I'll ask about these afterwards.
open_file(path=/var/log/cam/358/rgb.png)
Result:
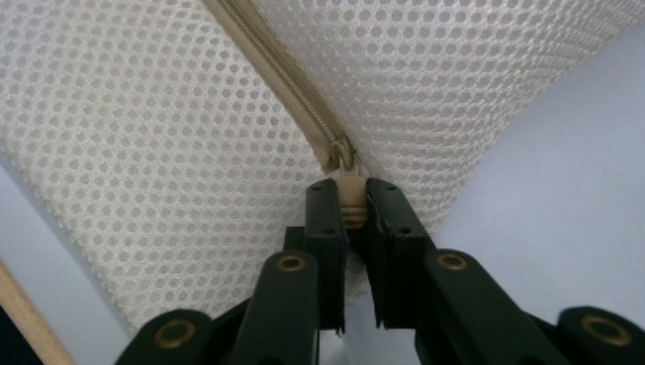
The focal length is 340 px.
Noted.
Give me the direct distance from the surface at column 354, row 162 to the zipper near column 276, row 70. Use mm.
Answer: Approx. 40 mm
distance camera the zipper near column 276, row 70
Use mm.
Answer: Approx. 113 mm
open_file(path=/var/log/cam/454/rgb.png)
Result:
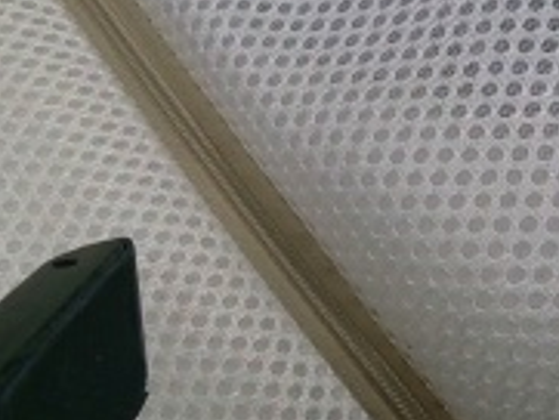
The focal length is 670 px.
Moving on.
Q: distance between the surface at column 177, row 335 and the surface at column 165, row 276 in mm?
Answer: Approx. 14 mm
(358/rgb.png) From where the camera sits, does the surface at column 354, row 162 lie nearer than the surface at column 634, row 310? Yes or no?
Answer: Yes
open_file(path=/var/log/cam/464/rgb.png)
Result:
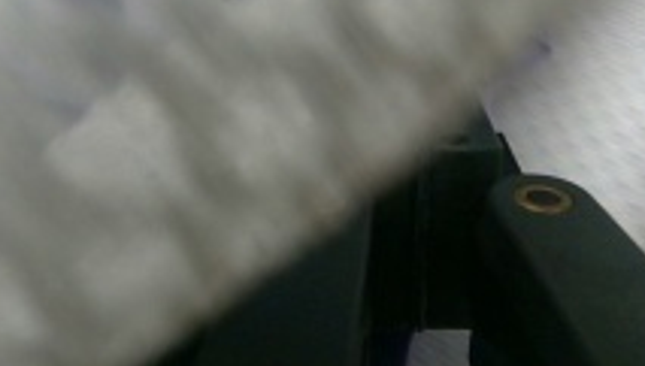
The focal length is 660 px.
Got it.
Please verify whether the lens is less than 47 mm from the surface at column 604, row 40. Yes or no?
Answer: No
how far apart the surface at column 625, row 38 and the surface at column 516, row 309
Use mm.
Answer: Approx. 69 mm
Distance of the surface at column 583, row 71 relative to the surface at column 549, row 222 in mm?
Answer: Approx. 49 mm
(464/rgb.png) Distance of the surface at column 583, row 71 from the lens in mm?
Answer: Approx. 108 mm
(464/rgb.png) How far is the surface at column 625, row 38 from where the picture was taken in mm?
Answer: Approx. 113 mm
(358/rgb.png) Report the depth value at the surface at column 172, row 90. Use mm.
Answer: Approx. 115 mm
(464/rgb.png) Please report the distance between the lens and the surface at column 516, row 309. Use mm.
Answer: Approx. 67 mm
